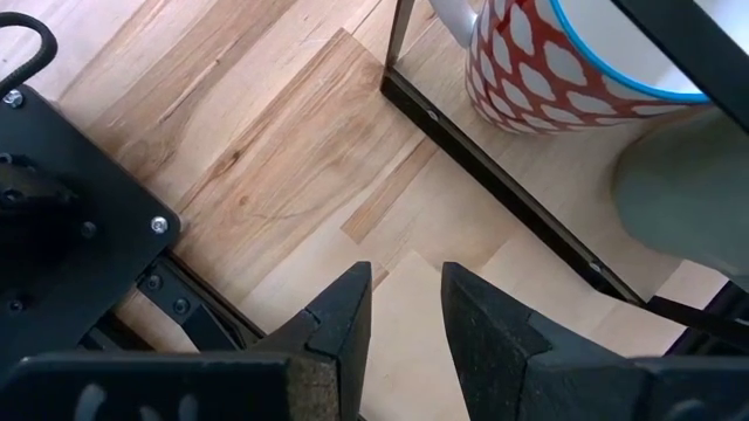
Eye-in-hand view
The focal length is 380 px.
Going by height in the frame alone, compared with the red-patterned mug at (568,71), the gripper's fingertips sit lower.
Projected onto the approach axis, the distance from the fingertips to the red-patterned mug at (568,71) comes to 2.1 cm.
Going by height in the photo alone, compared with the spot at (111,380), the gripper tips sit higher.
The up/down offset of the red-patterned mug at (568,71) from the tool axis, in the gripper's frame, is 5.7 cm up.
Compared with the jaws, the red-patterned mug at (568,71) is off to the right.
